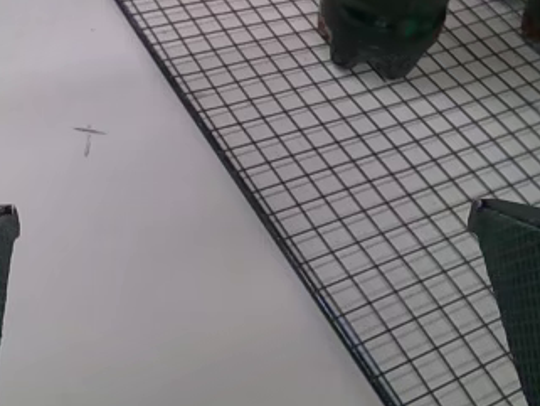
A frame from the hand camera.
Which one is more distant from the lens: the spot at pixel (10, 169) or the spot at pixel (488, 137)? -> spot at pixel (488, 137)
Could you tell me how far apart the spot at pixel (307, 245) and the spot at pixel (419, 16) really are, in centimetres? Leave out the unit. -> 12.3
The spot at pixel (307, 245) nearer to the lens than the spot at pixel (419, 16)? Reply YES or NO. -> YES
How far is the spot at pixel (78, 391) from where the picture was taken, in centimetres? Leave out the unit. -> 20.7
Estimate the camera's range to the spot at pixel (133, 120). Answer in centimetres. Leave out the unit. -> 28.7
